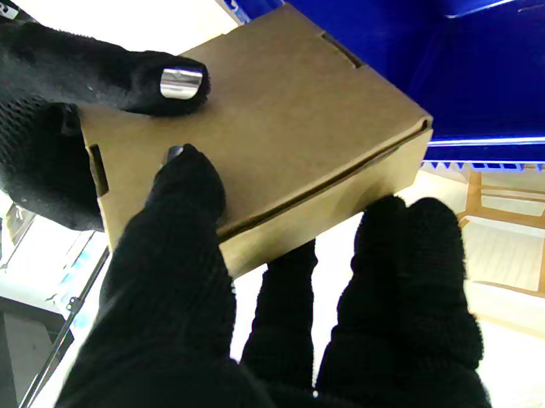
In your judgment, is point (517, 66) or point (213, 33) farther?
point (213, 33)

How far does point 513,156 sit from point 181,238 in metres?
0.22

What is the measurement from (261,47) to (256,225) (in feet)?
0.29

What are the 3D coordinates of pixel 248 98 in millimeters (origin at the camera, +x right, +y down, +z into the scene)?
(-9, -42, 134)

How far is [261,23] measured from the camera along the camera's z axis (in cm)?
16.4

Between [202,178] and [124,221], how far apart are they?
0.127ft

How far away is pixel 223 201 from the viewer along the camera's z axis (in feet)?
0.32

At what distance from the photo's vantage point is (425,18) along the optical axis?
0.955 feet

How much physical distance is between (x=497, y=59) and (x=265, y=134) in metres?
0.23

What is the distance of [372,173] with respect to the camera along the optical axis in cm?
11.4

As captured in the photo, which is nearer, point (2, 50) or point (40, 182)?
point (2, 50)

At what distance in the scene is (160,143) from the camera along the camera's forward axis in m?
0.13

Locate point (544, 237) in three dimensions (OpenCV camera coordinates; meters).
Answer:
(0.412, 0.051, 0.517)

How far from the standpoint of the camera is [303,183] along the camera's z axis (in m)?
0.11

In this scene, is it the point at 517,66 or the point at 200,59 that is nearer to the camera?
the point at 200,59

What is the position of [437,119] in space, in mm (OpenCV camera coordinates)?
(125, -64, 260)

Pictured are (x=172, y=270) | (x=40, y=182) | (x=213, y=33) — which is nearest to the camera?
(x=172, y=270)

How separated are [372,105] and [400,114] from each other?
1.0 centimetres

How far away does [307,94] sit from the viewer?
0.13 metres

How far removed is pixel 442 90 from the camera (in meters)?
0.27

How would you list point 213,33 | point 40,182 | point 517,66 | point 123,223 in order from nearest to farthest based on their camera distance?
point 123,223 < point 40,182 < point 517,66 < point 213,33

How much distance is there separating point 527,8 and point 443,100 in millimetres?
87

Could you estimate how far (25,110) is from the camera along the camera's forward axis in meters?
0.13
